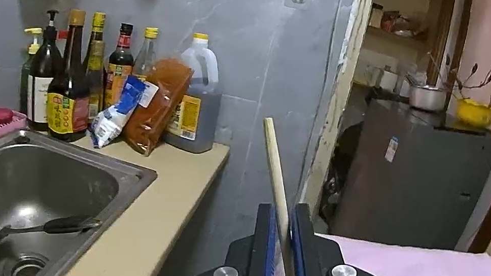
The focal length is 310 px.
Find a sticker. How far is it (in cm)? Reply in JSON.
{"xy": [183, 124], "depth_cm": 64.5}
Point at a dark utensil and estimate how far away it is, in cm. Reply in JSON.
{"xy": [76, 222], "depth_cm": 33.4}
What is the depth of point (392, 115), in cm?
129.3
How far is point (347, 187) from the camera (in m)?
1.655
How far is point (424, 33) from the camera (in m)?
1.910
